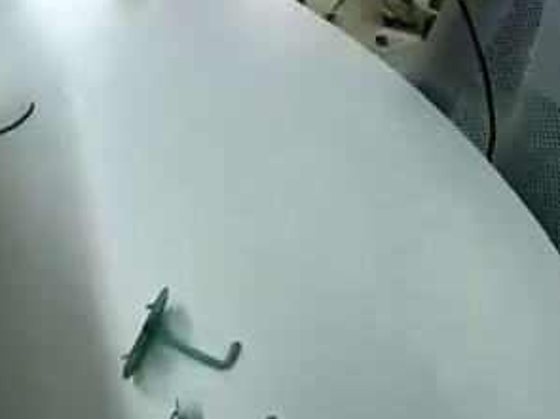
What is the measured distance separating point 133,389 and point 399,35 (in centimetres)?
212.6

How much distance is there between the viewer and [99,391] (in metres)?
0.154

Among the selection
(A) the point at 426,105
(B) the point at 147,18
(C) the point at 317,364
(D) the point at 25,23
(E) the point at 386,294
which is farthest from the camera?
(D) the point at 25,23

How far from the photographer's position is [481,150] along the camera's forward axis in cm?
26.8

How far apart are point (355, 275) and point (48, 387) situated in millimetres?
161

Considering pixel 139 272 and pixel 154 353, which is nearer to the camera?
pixel 154 353

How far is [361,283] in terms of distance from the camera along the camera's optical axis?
194 mm

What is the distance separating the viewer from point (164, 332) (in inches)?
6.77

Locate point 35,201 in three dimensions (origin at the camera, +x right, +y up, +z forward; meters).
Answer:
(-0.160, 0.012, 0.232)

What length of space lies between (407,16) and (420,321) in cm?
219.7

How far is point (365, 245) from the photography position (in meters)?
0.208

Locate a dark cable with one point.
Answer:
(8, 127)

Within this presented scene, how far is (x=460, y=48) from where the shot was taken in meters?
0.278

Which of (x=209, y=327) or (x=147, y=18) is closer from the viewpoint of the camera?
(x=209, y=327)

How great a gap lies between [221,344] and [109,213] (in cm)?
10.8

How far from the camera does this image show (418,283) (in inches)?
7.64

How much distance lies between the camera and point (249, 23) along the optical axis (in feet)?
1.269

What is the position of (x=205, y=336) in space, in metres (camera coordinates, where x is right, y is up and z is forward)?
(-0.033, -0.058, 0.174)
